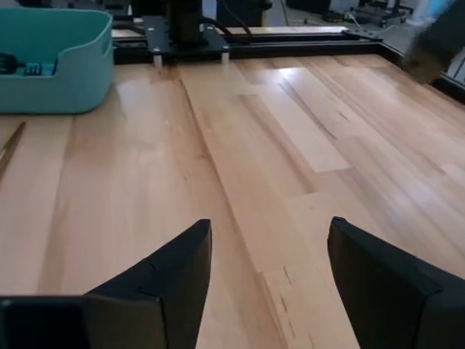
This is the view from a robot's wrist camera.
left/right shift for the teal bin @ (43, 35)	271 mm to the left
gripper approach distance the teal bin @ (43, 35)	344 mm
wrist image vertical delta from the gripper's centerline to the teal bin @ (43, 35)	85 mm up
